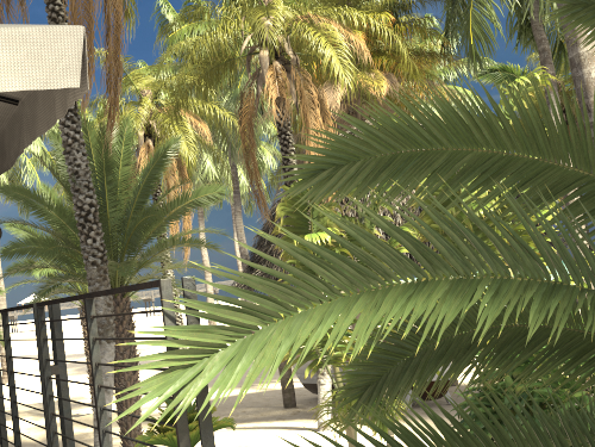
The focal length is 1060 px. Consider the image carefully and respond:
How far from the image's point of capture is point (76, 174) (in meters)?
17.7

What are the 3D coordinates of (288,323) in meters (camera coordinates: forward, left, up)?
(2.59, 0.02, -0.24)

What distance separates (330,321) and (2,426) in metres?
3.72

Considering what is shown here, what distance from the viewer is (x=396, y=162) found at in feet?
12.8

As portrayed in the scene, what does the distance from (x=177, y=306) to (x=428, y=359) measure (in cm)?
2406

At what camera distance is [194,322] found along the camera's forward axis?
2640mm

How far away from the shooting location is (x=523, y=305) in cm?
254

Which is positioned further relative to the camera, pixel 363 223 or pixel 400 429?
pixel 363 223

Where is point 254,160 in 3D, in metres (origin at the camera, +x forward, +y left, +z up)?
(19.93, 0.82, 1.20)

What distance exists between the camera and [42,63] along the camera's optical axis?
11.1 feet

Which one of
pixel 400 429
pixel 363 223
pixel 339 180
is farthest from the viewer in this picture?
pixel 363 223

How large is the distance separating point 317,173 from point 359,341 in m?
1.67

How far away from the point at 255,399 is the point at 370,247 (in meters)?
25.0

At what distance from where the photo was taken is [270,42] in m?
18.5

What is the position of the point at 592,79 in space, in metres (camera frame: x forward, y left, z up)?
(10.10, -2.79, 1.37)

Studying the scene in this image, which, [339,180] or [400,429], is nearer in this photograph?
[400,429]

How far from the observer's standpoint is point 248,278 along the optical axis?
2.64 meters

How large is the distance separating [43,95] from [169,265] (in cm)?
1561

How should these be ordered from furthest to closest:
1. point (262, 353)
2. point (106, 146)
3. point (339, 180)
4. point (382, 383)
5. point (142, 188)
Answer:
1. point (142, 188)
2. point (106, 146)
3. point (382, 383)
4. point (339, 180)
5. point (262, 353)

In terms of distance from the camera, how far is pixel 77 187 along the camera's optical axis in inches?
697

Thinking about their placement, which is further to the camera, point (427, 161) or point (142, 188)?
point (142, 188)

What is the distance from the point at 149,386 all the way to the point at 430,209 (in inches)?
34.3

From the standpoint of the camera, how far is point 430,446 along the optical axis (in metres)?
3.25
